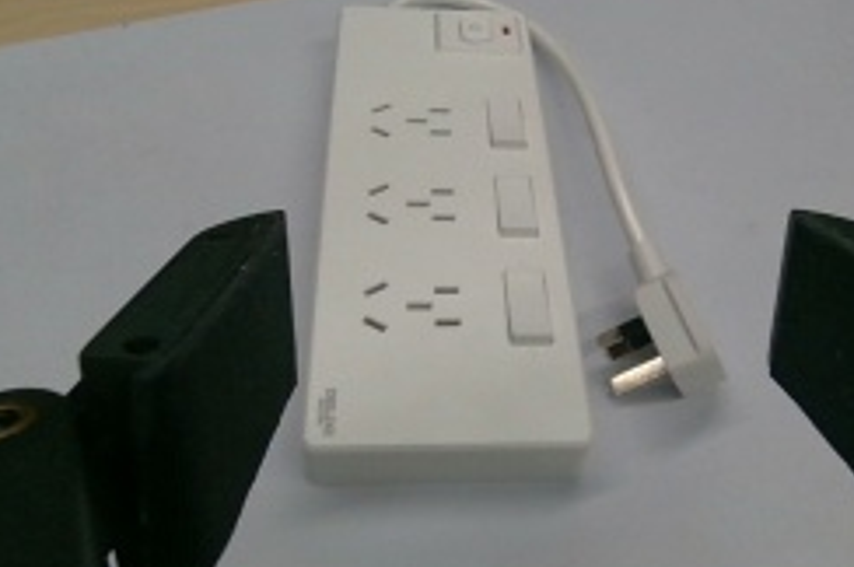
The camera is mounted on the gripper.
(1) Determine the physical width of the power strip.
(a) 16 cm
(b) 8 cm
Solution: b
